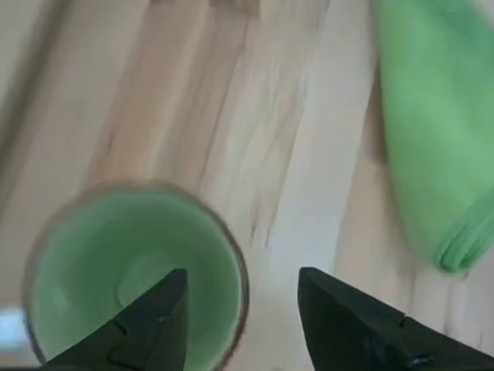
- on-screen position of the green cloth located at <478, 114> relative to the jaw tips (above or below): above
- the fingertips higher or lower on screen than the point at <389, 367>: higher
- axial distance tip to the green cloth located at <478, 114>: 6.4 in
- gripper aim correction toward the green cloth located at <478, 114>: 6.4 in to the right, then 1.0 in up
